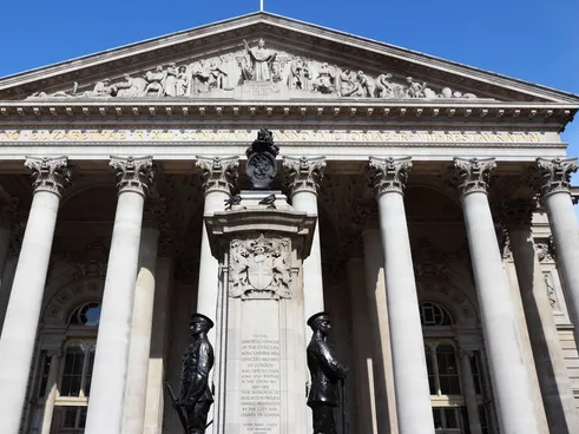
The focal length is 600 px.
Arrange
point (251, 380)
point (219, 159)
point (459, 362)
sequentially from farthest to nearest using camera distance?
point (459, 362) > point (219, 159) > point (251, 380)

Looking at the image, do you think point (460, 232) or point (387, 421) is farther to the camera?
point (460, 232)

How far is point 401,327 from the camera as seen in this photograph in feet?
67.7

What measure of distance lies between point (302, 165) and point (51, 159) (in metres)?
9.82

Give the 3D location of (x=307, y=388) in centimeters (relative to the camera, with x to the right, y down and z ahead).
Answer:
(26, 258, 895)

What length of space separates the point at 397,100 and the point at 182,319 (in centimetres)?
1466

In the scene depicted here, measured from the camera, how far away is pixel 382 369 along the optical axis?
23995mm

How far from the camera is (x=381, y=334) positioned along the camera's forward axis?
80.9 ft

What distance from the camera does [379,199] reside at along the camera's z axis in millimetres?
23227

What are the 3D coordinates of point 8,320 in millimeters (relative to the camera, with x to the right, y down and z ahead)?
(-9697, 3566, 20179)

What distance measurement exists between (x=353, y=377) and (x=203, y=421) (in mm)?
20404

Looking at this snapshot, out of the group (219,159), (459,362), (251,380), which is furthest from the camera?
(459,362)

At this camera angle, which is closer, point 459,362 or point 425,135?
point 425,135

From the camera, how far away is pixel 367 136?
79.2ft

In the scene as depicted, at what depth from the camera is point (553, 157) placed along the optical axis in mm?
24006

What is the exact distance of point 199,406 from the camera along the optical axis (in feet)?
28.0

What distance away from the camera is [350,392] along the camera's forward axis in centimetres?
2773

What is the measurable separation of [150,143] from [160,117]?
1.24 metres

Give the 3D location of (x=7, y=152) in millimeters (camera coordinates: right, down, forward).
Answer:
(-11180, -2552, 23204)

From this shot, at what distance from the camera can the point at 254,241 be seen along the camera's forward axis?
31.1 ft

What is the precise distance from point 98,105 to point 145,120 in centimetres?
194

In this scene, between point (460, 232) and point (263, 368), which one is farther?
point (460, 232)

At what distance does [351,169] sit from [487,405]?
41.4 feet
